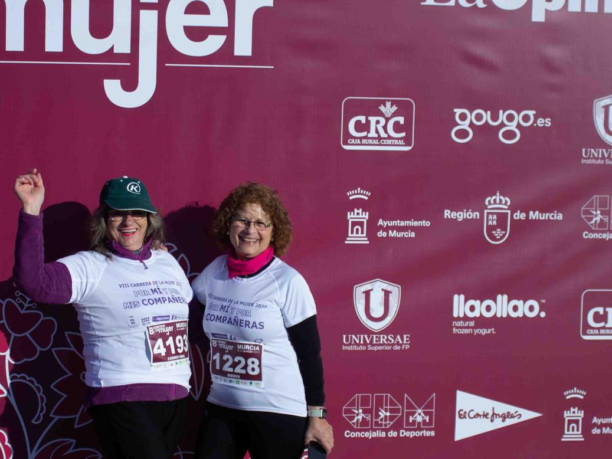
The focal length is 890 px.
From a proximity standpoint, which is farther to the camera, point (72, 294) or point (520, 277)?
point (520, 277)

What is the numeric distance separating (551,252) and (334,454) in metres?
1.38

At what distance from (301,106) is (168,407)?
1474mm

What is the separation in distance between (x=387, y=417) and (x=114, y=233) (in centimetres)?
155

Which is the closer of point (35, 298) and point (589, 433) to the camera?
point (35, 298)

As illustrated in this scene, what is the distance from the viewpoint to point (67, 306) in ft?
12.7

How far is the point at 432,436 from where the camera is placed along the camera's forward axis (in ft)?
13.9

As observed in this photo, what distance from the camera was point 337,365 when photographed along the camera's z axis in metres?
4.11

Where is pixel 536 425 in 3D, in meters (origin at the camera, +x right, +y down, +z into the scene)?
(1.06, 0.92, 4.33)

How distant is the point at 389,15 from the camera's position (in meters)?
4.14

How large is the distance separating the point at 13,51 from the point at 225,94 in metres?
0.95

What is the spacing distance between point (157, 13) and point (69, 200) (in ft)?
2.99

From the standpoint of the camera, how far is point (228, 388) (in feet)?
11.9

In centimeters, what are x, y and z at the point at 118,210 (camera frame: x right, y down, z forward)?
(-74, -8, 349)

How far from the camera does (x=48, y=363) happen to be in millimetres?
3844

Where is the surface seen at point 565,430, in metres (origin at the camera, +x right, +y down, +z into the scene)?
(1.20, 0.94, 4.37)

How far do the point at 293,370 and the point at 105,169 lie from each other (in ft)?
3.95

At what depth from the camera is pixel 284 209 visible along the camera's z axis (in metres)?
3.82

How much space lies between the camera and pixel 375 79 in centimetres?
413

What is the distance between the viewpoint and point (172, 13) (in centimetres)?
391
